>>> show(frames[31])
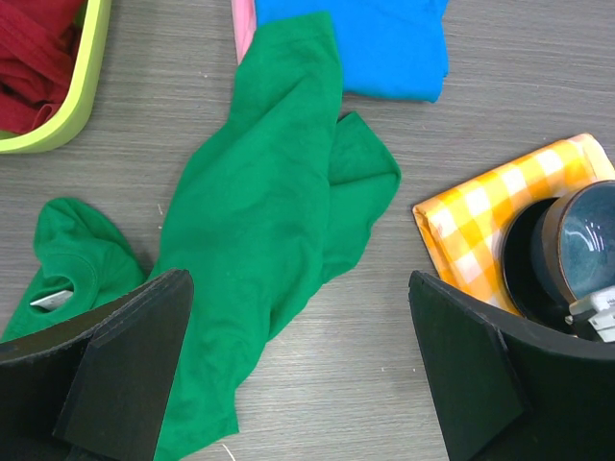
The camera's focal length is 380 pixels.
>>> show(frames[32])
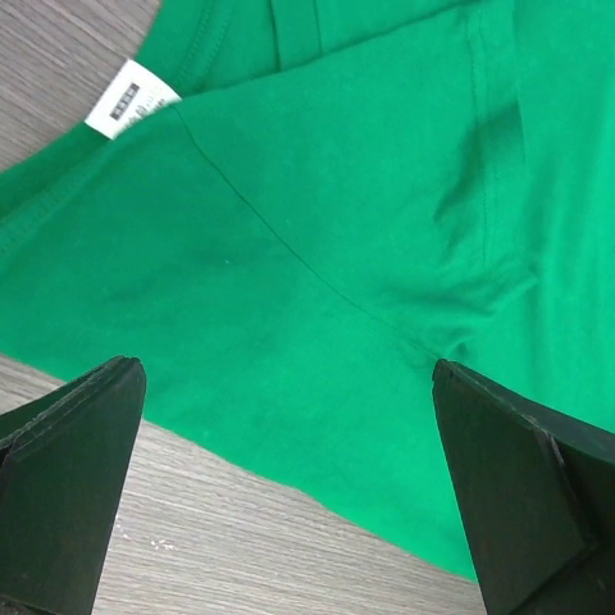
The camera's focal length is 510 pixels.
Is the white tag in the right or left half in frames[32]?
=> Left
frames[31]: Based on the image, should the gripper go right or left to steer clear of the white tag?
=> Right
